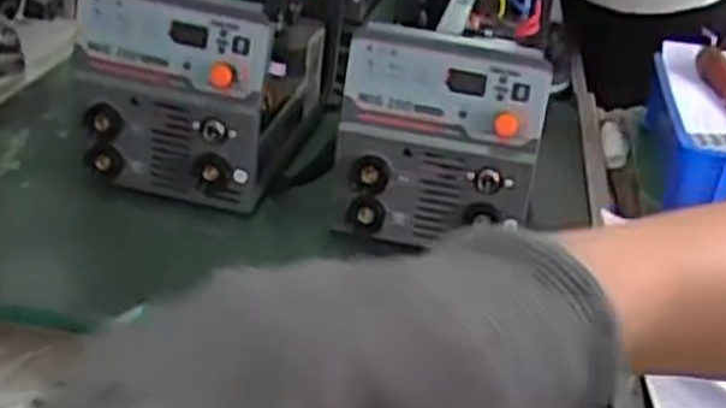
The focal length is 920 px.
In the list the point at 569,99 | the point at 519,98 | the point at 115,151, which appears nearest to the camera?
the point at 519,98

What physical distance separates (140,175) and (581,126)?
577mm

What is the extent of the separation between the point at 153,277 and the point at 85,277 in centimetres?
6.6

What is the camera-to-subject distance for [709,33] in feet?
4.192

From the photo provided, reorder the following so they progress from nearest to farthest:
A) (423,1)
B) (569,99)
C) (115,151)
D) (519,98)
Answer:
(519,98) < (115,151) < (423,1) < (569,99)

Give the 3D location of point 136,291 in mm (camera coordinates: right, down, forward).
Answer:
(-200, 78, 836)

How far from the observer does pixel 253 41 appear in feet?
2.443

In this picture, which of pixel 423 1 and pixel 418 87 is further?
pixel 423 1

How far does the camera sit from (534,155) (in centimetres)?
71.7

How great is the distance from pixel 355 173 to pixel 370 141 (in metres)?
0.029

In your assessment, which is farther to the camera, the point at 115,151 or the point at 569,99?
the point at 569,99

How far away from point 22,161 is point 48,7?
39.8 cm

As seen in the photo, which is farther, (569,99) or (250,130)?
(569,99)

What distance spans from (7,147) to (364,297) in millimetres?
784

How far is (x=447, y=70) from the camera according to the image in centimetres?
71.8

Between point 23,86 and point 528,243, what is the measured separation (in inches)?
37.24

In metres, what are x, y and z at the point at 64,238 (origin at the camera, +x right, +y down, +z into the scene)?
(-0.268, 0.032, 0.854)

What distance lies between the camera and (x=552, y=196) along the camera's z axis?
3.373 feet

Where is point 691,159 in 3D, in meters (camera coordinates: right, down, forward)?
(0.295, -0.040, 0.811)

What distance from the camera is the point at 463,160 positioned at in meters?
0.728

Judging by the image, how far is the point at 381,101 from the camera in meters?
0.726

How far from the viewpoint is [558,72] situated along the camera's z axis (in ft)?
4.161

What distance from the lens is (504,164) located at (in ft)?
2.365
